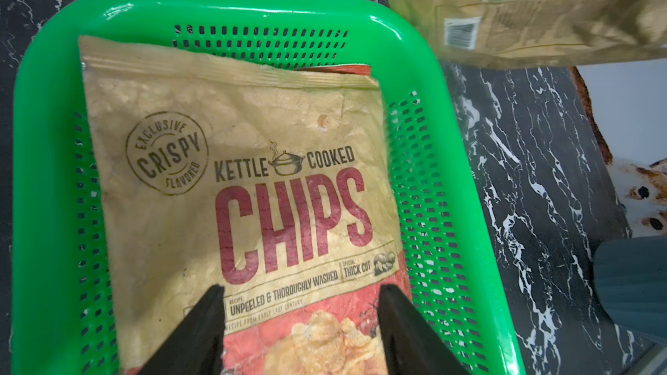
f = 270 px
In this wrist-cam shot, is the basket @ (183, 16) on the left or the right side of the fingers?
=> Left, judging by the image.
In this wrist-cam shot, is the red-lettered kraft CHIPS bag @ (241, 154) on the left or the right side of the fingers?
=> Left, judging by the image.
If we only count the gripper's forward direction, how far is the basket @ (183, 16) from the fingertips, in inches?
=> It's 4.8 in.
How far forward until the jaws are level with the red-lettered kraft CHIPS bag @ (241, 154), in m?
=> Approx. 0.089 m.
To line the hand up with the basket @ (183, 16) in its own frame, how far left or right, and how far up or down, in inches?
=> It's 3.0 in left and 3.2 in up in the gripper's frame.
